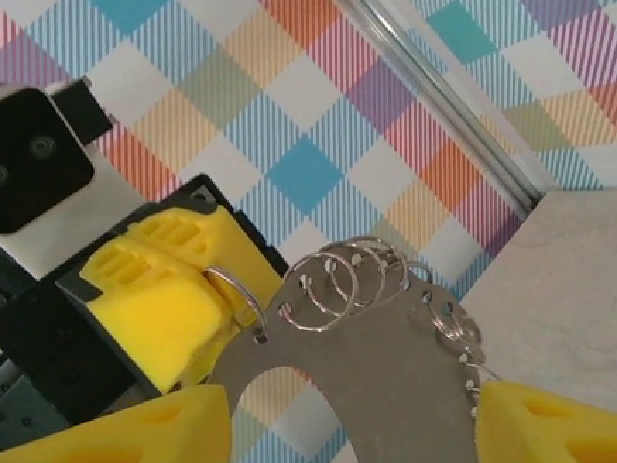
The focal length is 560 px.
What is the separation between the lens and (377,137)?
852mm

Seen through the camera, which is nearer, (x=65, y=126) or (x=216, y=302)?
(x=216, y=302)

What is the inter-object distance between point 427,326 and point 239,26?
0.71m

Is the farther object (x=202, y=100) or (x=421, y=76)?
(x=421, y=76)

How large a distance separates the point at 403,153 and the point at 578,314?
363mm

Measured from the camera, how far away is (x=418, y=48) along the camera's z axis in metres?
0.83

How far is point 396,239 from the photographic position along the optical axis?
34.24 inches

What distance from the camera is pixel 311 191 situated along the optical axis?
2.712ft

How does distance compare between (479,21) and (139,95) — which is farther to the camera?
(139,95)

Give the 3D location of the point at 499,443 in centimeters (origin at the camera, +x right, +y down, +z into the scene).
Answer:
(2.8, 3.1, 8.1)

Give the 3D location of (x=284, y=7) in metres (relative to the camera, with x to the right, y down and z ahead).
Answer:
(-0.035, -0.329, 0.801)

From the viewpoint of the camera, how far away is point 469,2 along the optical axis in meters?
0.67

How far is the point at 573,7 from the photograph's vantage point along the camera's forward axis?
0.56m

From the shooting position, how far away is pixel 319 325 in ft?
0.52

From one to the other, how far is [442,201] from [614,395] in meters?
0.44

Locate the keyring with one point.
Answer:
[452, 323]

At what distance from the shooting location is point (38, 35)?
715mm

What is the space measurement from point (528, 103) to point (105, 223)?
667mm
